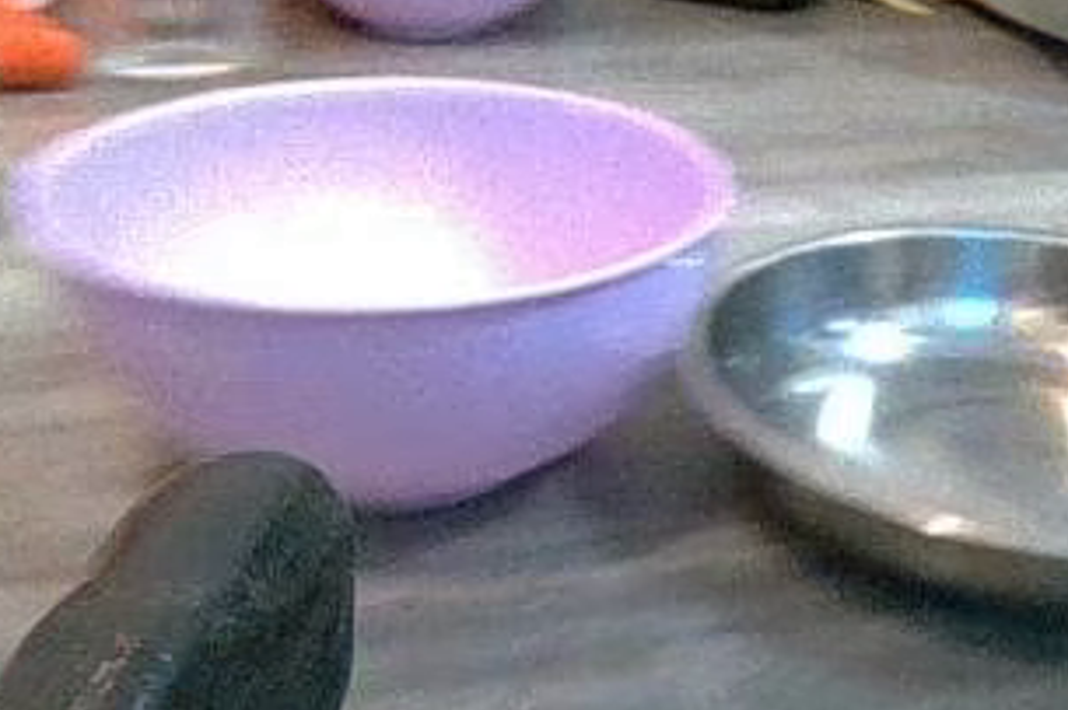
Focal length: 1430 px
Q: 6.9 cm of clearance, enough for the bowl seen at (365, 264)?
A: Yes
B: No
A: B
